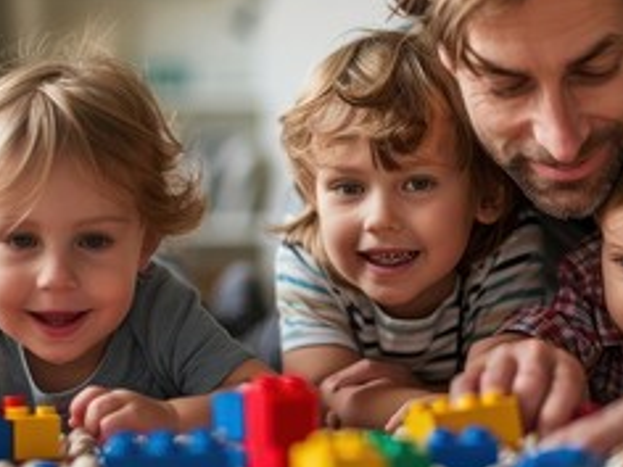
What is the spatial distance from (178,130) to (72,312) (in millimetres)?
240

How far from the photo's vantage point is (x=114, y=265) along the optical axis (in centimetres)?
171

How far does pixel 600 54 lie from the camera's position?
5.24 feet

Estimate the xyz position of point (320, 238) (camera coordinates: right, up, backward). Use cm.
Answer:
(1, -1, -183)

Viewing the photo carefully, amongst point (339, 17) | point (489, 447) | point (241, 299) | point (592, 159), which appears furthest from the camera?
point (339, 17)

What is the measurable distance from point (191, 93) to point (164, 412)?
3960mm

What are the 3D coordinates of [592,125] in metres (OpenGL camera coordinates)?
(0.25, 0.09, -1.63)

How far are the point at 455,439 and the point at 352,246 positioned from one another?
0.49 meters

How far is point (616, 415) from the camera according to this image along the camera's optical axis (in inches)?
54.1

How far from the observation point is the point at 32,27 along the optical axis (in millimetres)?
5366

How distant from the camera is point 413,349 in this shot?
188cm

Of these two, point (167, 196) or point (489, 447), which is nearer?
point (489, 447)

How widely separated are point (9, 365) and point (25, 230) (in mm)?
173

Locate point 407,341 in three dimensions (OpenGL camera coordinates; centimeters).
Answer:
(10, -11, -187)

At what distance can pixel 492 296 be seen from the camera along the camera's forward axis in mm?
1839

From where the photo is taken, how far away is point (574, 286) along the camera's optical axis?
1789mm

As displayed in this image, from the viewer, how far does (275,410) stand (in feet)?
4.47

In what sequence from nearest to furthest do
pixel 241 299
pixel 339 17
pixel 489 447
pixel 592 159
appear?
pixel 489 447 → pixel 592 159 → pixel 241 299 → pixel 339 17

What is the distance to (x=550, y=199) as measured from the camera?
170 cm

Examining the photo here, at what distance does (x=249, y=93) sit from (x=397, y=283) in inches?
147

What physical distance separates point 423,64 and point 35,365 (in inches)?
18.6

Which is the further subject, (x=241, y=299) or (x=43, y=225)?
(x=241, y=299)
